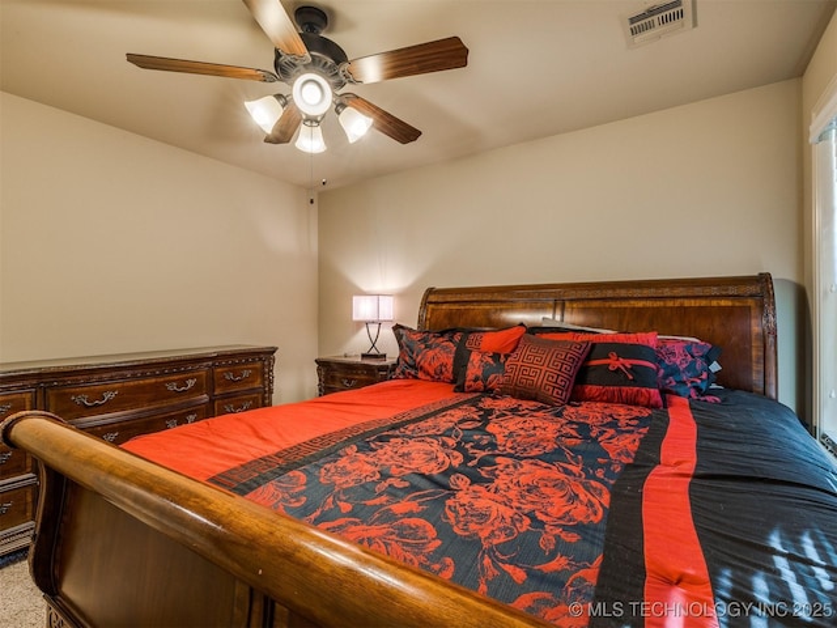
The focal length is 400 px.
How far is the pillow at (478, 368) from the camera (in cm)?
225.4
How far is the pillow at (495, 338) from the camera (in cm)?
249.2
